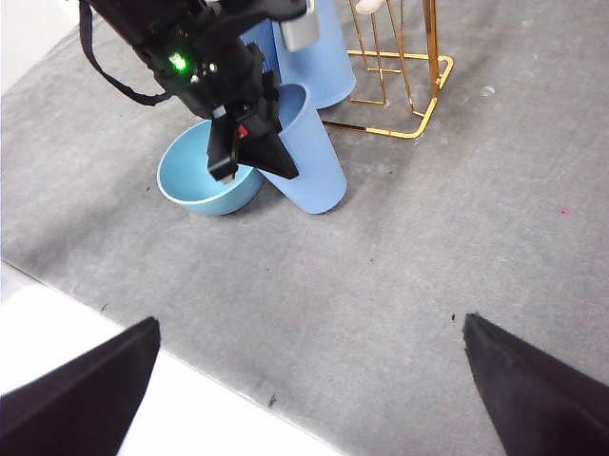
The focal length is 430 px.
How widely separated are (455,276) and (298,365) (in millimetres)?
151

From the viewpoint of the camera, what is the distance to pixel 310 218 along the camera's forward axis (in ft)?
1.442

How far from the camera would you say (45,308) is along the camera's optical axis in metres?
0.477

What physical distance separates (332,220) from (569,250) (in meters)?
0.205

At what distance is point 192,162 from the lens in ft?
1.605

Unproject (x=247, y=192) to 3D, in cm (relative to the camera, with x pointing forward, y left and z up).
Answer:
(43.7, 6.5, 3.5)

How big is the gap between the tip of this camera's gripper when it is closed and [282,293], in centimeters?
28.2

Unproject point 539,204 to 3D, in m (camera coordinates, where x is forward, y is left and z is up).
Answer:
(0.375, -0.197, 0.019)

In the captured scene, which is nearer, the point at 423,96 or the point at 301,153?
the point at 301,153

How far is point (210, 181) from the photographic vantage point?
0.495 m

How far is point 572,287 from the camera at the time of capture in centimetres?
33.0

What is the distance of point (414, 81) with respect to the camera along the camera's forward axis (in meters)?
0.502

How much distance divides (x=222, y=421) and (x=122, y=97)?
0.532m

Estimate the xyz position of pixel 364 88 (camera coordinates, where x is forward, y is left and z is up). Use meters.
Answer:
(0.520, -0.064, 0.167)

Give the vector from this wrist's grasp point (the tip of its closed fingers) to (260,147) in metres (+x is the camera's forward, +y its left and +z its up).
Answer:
(0.212, 0.041, 0.092)

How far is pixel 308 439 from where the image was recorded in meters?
0.326

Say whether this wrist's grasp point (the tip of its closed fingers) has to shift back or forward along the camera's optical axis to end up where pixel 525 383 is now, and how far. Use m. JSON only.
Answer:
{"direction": "back", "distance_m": 0.031}

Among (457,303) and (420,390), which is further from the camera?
(457,303)

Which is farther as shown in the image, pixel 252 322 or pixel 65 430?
pixel 252 322

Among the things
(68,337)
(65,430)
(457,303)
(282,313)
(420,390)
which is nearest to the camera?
(65,430)

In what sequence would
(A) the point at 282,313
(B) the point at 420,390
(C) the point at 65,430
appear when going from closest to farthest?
(C) the point at 65,430, (B) the point at 420,390, (A) the point at 282,313

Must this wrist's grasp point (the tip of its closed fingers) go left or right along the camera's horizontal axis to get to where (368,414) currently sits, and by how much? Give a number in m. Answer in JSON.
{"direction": "right", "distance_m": 0.042}

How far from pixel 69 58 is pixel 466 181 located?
764 mm

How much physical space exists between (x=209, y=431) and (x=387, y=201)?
10.18 inches

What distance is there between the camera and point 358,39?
577 mm

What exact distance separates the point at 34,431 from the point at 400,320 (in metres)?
0.308

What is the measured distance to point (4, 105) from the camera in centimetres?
77.5
